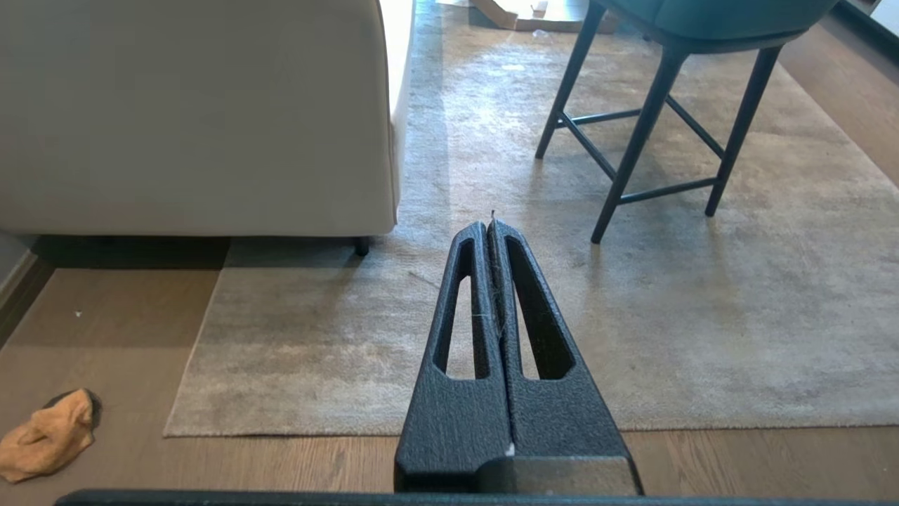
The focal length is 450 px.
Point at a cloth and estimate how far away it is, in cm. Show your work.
Location: (46, 437)
Edges: (32, 413), (67, 465)
Span in the image = sqrt((67 - 32)**2 + (465 - 413)**2) = 63 px
Actual span ~ 11.4 cm
Depth = focal length * actual span / span in the image = 450 * 11.4 / 63 = 81.4 cm
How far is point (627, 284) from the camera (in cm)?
112.7
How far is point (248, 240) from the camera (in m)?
1.17
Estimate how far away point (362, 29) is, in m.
0.66
